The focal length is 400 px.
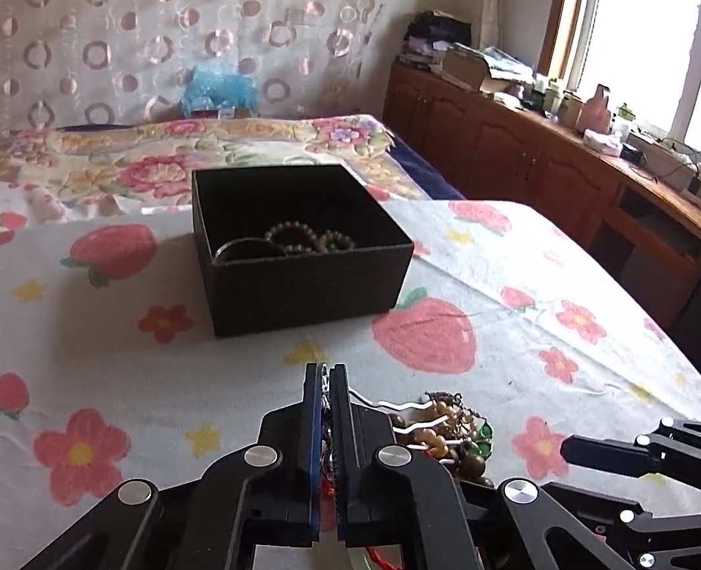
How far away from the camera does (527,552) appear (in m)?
0.051

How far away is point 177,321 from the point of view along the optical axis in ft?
0.788

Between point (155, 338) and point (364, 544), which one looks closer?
point (364, 544)

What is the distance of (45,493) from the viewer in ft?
0.435

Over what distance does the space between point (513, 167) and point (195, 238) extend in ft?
4.914

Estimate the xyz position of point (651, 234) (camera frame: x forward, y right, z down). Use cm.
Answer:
(101.3, 95.9, -15.2)

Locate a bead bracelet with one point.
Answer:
(307, 237)

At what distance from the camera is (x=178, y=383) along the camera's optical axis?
0.205 meters

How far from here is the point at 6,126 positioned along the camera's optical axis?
134.9cm

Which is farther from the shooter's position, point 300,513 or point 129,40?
point 129,40

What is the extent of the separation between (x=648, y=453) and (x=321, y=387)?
0.184 meters

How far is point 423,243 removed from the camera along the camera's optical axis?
0.369 m

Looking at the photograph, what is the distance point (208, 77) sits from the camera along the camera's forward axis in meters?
1.741

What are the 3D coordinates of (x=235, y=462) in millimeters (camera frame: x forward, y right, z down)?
(74, -23, 36)

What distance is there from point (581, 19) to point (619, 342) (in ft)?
6.637

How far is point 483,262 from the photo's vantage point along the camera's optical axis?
0.364 meters

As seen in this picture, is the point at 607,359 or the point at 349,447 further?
the point at 607,359

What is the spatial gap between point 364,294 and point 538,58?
2013 mm
